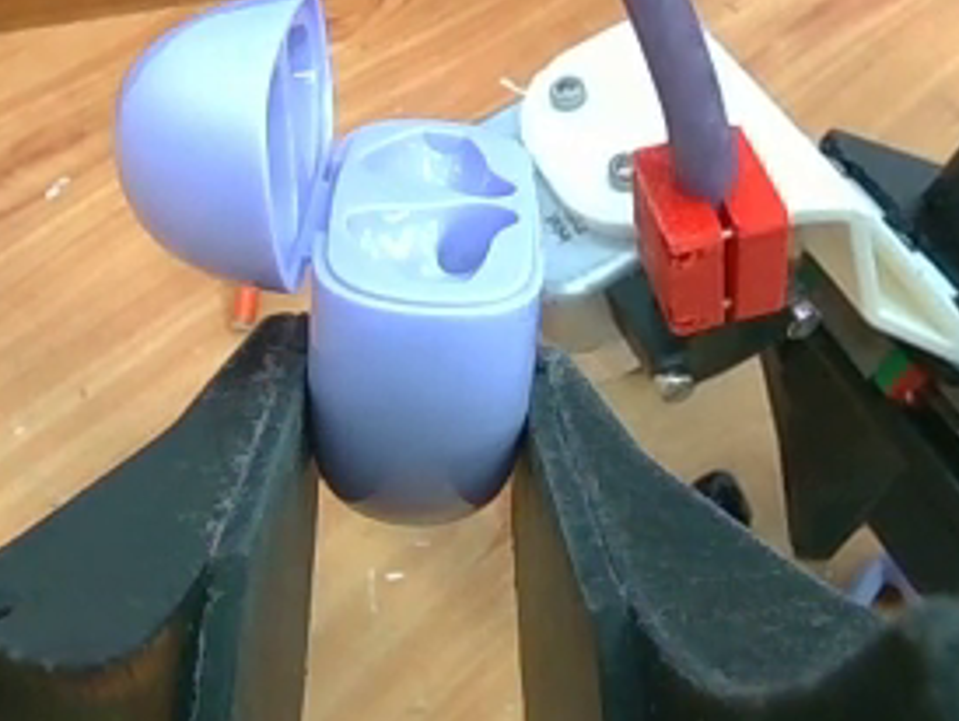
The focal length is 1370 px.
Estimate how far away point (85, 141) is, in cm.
38.6
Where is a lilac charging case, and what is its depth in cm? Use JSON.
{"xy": [407, 218], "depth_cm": 12.0}
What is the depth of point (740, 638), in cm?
7.1
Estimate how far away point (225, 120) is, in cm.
11.4
